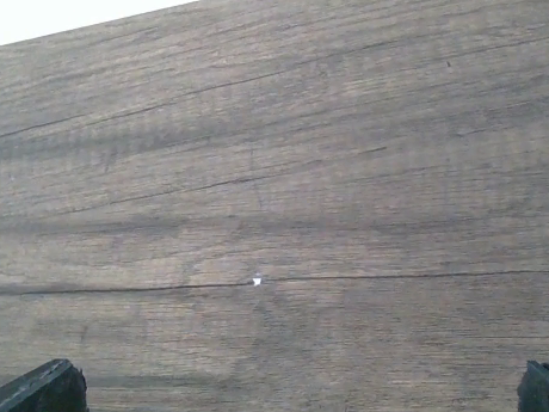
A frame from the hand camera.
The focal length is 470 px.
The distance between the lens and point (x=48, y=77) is 29.8 centimetres.
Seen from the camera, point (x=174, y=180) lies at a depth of 23.8 centimetres.
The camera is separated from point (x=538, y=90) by 19.1 centimetres.
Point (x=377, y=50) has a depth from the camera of 22.5 centimetres.
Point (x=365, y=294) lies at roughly 18.6 centimetres from the camera.
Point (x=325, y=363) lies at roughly 18.3 centimetres from the camera.
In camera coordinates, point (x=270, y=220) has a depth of 21.3 centimetres.
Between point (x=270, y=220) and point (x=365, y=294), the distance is 5.5 centimetres.
